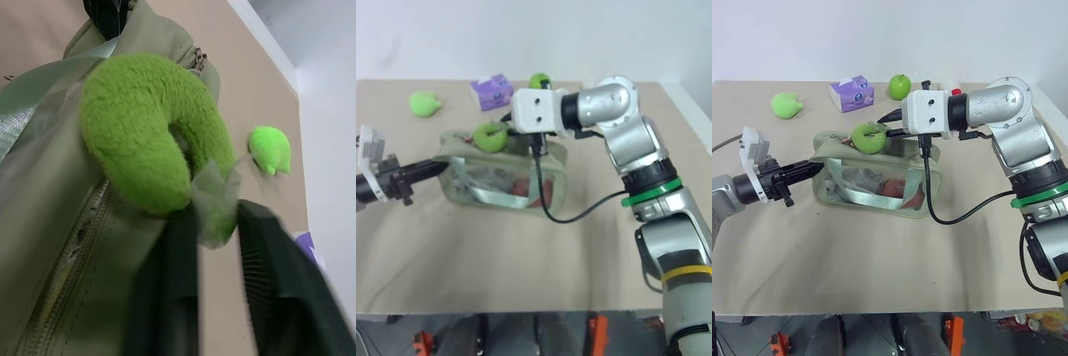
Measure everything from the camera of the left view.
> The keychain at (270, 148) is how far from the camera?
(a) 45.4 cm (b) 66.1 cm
a
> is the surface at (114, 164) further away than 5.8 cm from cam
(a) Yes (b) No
a
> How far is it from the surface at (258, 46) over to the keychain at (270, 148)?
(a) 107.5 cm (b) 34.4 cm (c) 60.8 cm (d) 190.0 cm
b
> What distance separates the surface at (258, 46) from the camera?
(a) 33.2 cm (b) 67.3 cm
b
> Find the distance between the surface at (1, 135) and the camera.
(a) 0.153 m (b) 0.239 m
a
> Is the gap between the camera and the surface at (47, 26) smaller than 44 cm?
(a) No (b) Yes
b
